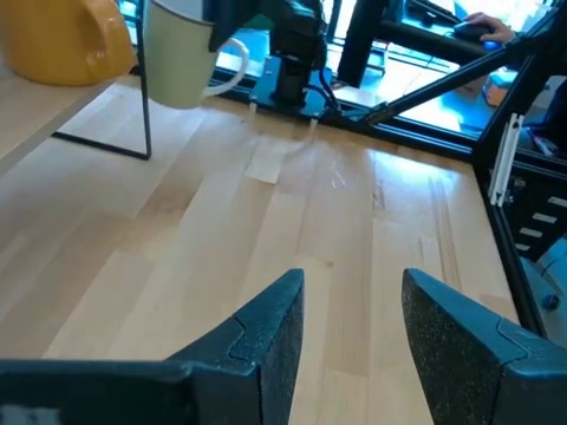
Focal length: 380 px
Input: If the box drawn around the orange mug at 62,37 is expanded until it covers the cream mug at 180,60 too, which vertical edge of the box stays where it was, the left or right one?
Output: left
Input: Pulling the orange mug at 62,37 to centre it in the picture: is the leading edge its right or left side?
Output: right
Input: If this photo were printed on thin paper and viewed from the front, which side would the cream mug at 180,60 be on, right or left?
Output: left
